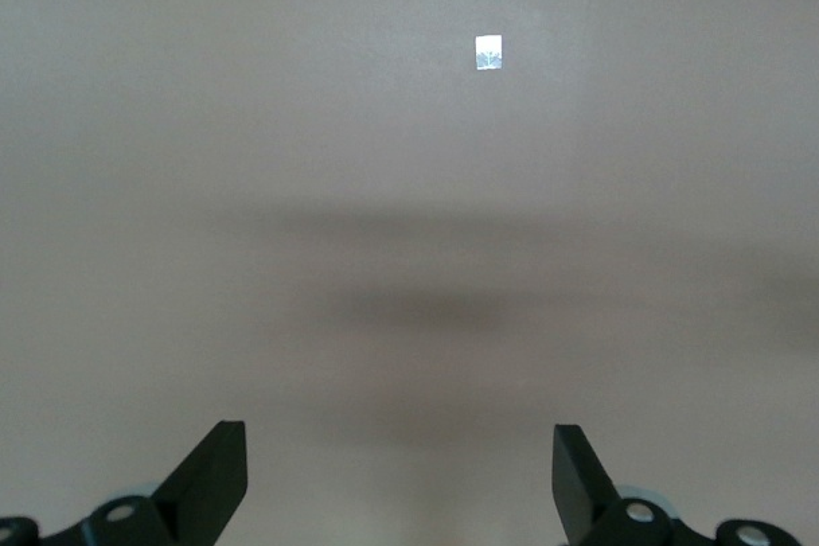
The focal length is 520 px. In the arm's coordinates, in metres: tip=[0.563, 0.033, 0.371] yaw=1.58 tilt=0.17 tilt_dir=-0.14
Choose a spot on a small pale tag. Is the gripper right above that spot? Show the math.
Small pale tag: pixel (490, 53)
Spot straight below the gripper: (433, 203)
Error right in the image ~ 0.056 m
Error up in the image ~ 0.145 m
Image right, in the arm's axes = (cos(yaw), sin(yaw)) = (cos(1.58), sin(1.58)) = (-0.009, 1.000)
Image up, in the arm's axes = (-sin(yaw), cos(yaw)) = (-1.000, -0.009)
Move = error right * image right + error up * image up = 0.056 * (-0.009, 1.000) + 0.145 * (-1.000, -0.009) = (-0.146, 0.055) m
Goal = tip + move = (0.563, 0.033) + (-0.146, 0.055) = (0.417, 0.088) m
Distance to move = sqrt((-0.146)**2 + 0.055**2) = 0.156 m
Lined up (within 0.02 m)? 0.156 >= 0.02, so no
